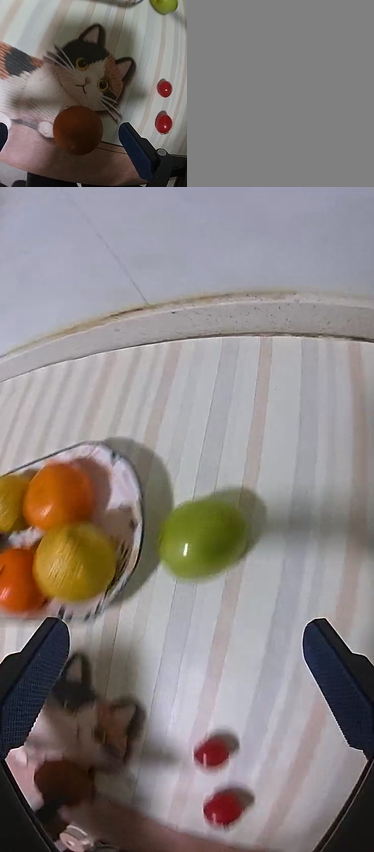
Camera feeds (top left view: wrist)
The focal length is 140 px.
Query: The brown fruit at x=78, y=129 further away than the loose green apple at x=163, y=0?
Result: No.
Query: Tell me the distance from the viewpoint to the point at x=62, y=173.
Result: 17.5 cm.
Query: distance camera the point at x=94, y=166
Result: 19.0 cm.
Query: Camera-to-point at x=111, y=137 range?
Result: 19.3 cm.
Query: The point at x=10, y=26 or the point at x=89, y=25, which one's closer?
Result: The point at x=10, y=26.
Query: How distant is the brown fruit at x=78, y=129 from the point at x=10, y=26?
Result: 15.1 cm.
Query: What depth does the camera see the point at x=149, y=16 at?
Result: 20.5 cm.
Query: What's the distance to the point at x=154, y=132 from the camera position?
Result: 22.3 cm.
